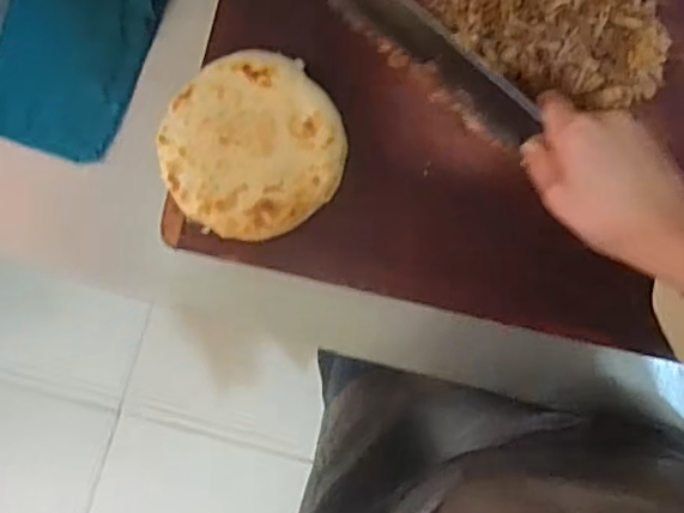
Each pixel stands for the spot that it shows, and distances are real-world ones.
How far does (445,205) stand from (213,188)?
0.534 feet

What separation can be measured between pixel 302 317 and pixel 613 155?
0.93 metres

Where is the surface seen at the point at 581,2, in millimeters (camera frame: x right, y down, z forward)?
(168, -179, 472)

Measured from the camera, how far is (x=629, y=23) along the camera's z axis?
0.47m

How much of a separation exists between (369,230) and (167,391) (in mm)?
962

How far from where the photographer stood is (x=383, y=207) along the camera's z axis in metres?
0.54

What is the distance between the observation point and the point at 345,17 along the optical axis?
48.7cm

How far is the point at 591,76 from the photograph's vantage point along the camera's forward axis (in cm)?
48.5

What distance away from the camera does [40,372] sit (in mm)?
1454

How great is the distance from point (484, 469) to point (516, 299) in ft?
0.55

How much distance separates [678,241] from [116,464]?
1256 millimetres

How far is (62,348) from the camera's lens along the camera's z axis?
142.6cm

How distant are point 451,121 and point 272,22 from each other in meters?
0.15

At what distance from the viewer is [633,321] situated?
1.682 ft

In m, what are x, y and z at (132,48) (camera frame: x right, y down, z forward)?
(-0.148, -0.154, 0.553)

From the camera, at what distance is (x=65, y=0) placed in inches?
21.44

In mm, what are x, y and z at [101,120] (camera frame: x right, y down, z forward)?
(-170, -103, 567)

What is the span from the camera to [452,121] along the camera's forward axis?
1.710 feet
